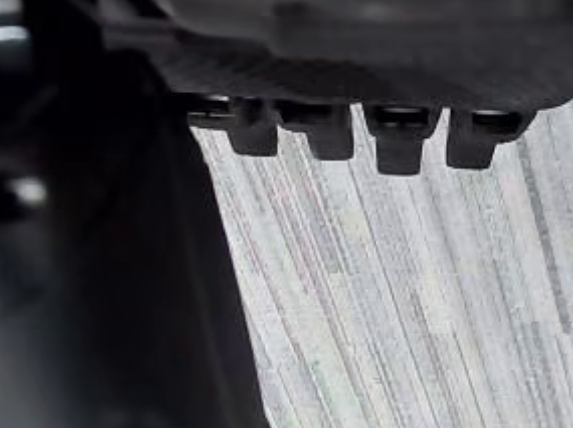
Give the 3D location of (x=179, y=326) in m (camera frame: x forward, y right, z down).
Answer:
(0.072, -0.011, 0.012)

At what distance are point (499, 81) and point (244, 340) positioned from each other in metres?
0.049

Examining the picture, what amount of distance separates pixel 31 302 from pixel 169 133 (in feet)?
0.072

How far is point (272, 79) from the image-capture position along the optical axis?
0.240 feet

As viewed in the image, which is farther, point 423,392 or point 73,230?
point 423,392

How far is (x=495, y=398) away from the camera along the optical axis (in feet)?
3.092

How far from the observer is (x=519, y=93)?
0.069m

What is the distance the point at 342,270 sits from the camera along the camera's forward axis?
3.260 feet

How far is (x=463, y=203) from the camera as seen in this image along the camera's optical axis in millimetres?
809

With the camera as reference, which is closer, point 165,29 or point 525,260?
point 165,29

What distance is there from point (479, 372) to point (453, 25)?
96.9 cm

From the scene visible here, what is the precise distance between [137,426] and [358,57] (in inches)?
1.73

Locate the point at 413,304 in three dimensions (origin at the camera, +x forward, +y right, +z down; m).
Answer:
(0.947, 0.198, 0.144)

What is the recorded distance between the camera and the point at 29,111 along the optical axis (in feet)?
0.185

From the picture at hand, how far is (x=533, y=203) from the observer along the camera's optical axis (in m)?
0.749

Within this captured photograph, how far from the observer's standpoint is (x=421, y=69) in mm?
64

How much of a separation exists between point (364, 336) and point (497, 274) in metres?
0.292

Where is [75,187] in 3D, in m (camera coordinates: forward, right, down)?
(0.059, -0.018, -0.002)

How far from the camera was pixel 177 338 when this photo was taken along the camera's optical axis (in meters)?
0.071

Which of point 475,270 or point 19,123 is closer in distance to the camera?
point 19,123

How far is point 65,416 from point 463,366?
0.965m
